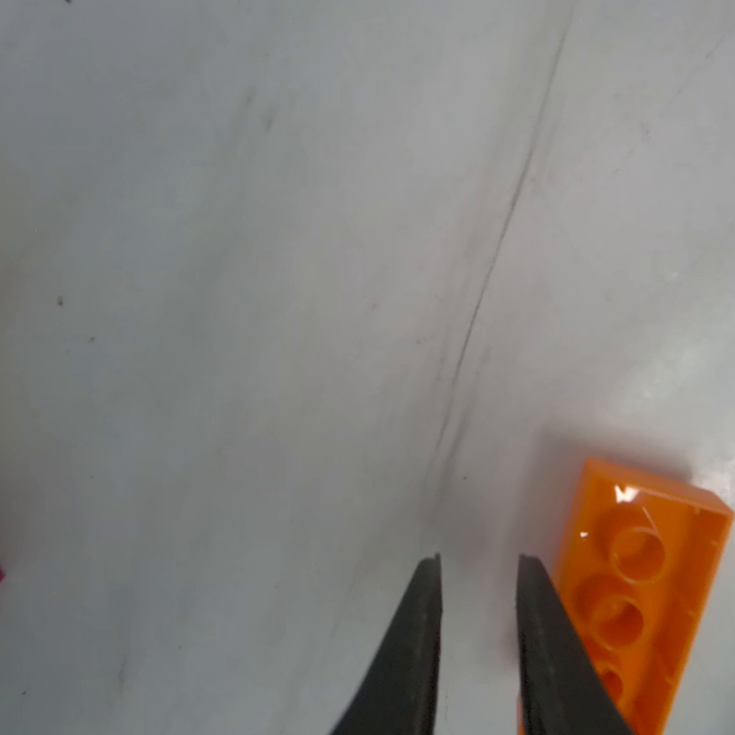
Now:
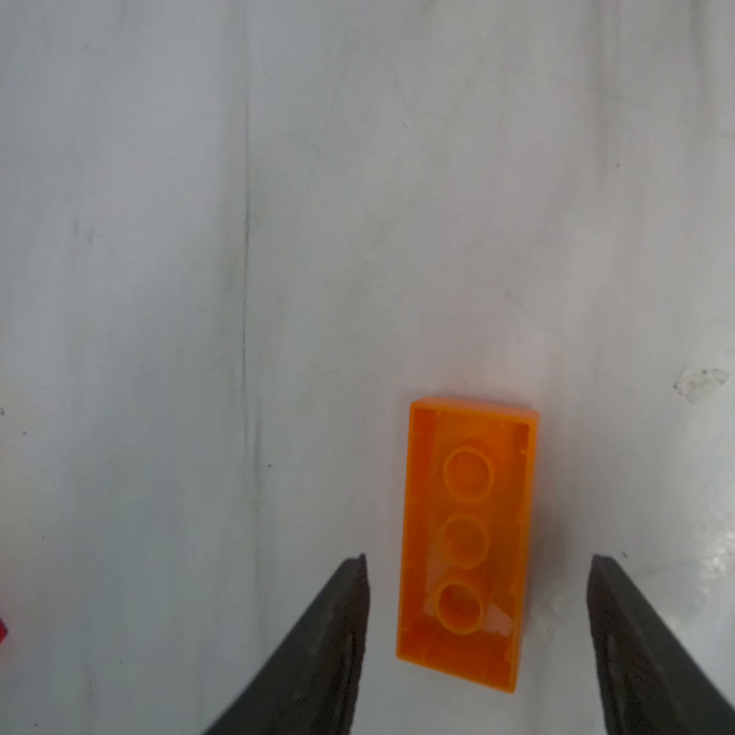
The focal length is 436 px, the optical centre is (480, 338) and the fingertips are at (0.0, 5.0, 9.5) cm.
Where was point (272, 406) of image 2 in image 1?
[487, 410]
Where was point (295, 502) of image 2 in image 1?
[486, 526]
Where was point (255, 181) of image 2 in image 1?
[547, 138]
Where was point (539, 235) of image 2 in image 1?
out of view
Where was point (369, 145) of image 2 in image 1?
[718, 153]
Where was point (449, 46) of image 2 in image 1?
out of view
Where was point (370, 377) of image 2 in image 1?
[630, 414]
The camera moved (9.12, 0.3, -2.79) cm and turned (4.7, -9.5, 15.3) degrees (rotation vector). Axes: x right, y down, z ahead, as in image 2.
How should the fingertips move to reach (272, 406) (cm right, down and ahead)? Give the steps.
In image 1: (487, 410)
Lens distortion: small
With the camera's turn undone = (487, 410) rotated by (-4.7, 9.5, -15.3) degrees = (585, 434)
Disparity in x = 585 - 272 = 313 px
Pixels from centre = 585 - 480 = 105 px
Depth = (focal length * move right - pixels from centre * move ahead) / disparity = (436 * 9.12 - 105 * (-2.79)) / 313 = (3976.32 - (-292.95)) / 313 = 4269.27 / 313 = 13.6 cm
Right of the camera = (x - centre x) * depth / focal length = (272 - 480) * 13.6 / 436 = -6.5 cm
Down from the camera = (y - centre y) * depth / focal length = (406 - 338) * 13.6 / 436 = 2.1 cm
Offset = (right, down, depth) - fingertips = (-6.5, 2.1, 13.6) - (0.0, 5.0, 9.5) = (-6.5, -2.9, 4.1) cm
If I closed now, would that point be between the fingertips? no
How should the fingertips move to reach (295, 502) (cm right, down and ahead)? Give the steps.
In image 1: (486, 526)
Lens distortion: small
With the camera's turn undone = (486, 526) rotated by (-4.7, 9.5, -15.3) degrees = (618, 557)
Disparity in x = 618 - 295 = 323 px
Pixels from centre = 618 - 480 = 138 px
Depth = (focal length * move right - pixels from centre * move ahead) / disparity = (436 * 9.12 - 138 * (-2.79)) / 323 = (3976.32 - (-385.02)) / 323 = 4361.34 / 323 = 13.5 cm
Right of the camera ~ -5.7 cm
Down from the camera ~ 4.8 cm
Offset = (right, down, depth) - fingertips = (-5.7, 4.8, 13.5) - (0.0, 5.0, 9.5) = (-5.7, -0.2, 4.0) cm
If I closed now, would that point be between the fingertips? no
